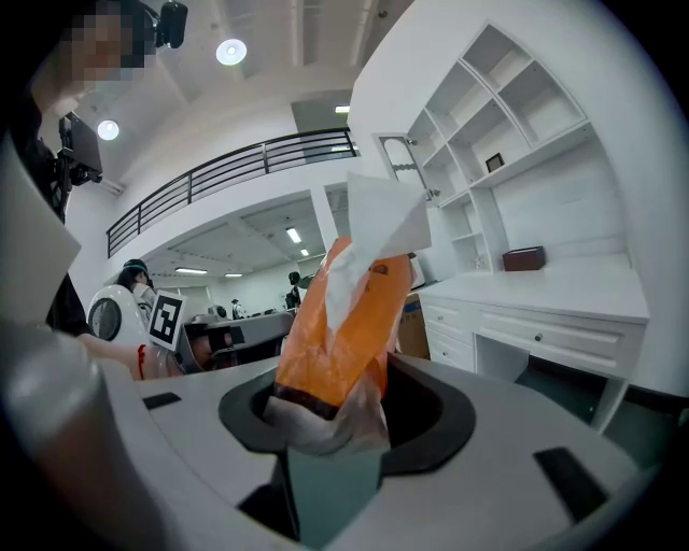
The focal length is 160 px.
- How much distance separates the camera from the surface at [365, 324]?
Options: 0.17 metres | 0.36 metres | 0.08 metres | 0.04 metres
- 0.08 metres
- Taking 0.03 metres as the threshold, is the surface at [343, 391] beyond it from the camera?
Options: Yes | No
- Yes
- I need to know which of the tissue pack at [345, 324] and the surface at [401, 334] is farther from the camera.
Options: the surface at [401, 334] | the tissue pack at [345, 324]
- the surface at [401, 334]
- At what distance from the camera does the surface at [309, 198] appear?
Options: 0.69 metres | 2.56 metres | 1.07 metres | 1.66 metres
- 2.56 metres
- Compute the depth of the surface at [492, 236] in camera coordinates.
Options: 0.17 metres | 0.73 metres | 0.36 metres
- 0.73 metres
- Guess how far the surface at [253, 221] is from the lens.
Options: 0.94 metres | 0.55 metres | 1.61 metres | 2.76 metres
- 2.76 metres
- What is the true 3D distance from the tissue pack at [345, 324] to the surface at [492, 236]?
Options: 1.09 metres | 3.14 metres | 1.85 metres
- 1.09 metres
